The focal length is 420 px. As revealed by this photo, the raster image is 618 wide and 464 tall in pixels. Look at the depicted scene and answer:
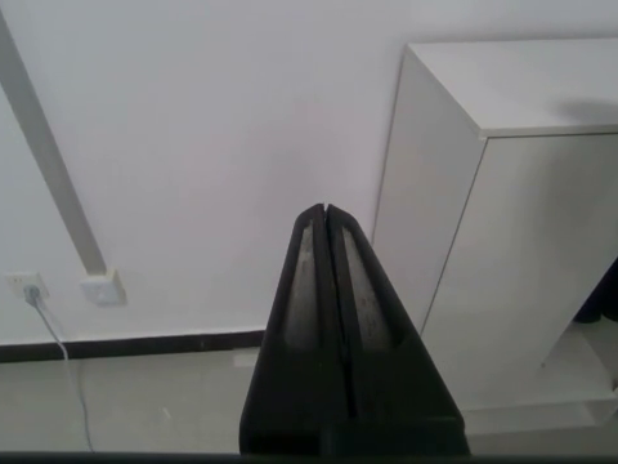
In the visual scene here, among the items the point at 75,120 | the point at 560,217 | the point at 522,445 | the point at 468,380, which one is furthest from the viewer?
the point at 522,445

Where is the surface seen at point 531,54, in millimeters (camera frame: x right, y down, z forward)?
(290, -232, 567)

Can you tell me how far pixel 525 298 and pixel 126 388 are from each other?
2.923 ft

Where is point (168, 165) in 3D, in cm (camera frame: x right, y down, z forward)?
(-23.9, -11.2, 70.8)

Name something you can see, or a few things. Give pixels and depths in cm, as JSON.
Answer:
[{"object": "cabinet", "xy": [524, 245], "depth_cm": 52.3}, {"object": "open inner shelf", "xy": [601, 367], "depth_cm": 94.5}]

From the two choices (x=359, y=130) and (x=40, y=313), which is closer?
(x=359, y=130)

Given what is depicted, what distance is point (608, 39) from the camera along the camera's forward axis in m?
0.627

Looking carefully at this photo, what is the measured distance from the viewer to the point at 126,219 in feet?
2.541

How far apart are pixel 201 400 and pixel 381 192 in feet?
2.121

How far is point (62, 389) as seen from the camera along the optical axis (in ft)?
3.246

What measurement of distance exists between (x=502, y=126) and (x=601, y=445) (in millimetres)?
931

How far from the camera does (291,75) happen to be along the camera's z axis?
63.4 centimetres

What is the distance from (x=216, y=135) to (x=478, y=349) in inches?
21.54

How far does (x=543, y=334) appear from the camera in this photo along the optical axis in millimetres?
692

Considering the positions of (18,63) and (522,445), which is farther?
(522,445)

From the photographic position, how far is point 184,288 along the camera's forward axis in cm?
91.7

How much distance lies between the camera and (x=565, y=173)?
1.486 ft

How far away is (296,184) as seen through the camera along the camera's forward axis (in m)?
0.767
